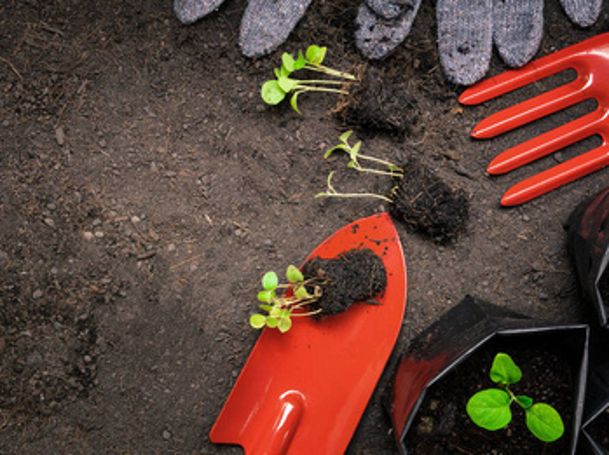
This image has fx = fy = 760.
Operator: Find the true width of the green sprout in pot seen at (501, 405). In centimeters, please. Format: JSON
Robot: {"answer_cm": 3.9}
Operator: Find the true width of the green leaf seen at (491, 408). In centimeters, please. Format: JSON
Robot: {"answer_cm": 1.9}
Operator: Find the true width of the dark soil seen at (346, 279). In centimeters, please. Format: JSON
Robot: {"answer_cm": 2.5}
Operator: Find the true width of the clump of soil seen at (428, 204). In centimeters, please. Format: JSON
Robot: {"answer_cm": 3.0}
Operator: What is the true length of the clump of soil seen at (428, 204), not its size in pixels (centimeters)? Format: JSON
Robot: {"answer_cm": 4.4}
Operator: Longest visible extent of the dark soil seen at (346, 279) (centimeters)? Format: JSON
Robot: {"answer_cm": 3.6}
